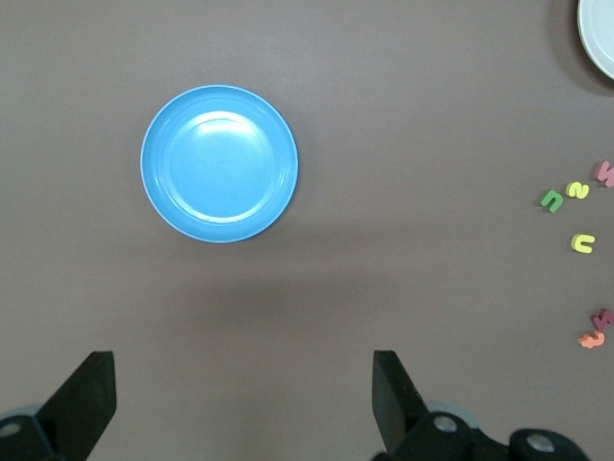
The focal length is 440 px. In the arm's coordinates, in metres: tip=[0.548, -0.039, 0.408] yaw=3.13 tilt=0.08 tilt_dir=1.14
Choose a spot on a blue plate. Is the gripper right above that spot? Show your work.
Blue plate: pixel (218, 162)
Spot straight below the gripper: (275, 194)
Offset right in the image ≈ -0.072 m
Offset up in the image ≈ 0.041 m
Image right, in the arm's axes = (cos(yaw), sin(yaw)) = (cos(3.13), sin(3.13)) = (-1.000, 0.012)
Image up, in the arm's axes = (-sin(yaw), cos(yaw)) = (-0.012, -1.000)
Move = offset right × image right + offset up × image up = -0.072 × (-1.000, 0.012) + 0.041 × (-0.012, -1.000) = (0.072, -0.042) m
New position = tip + move = (0.548, -0.039) + (0.072, -0.042) = (0.620, -0.081) m
Distance to move = √(0.072² + (-0.042)²) = 0.083 m
Lined up (within 0.02 m)? 0.083 ≥ 0.02, so no
